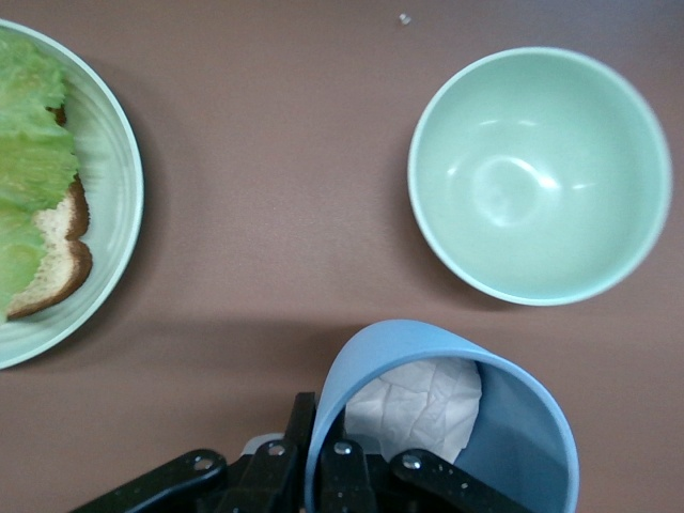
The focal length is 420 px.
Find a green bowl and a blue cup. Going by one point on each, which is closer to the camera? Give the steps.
Green bowl: pixel (540, 168), depth ≈ 25.3 cm
Blue cup: pixel (521, 451), depth ≈ 16.7 cm
Compare the depths: 16.7 < 25.3
Closer to the camera: blue cup
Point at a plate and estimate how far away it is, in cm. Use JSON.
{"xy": [108, 152], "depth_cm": 24.8}
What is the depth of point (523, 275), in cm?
23.9
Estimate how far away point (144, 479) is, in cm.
10.3
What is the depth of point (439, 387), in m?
0.199
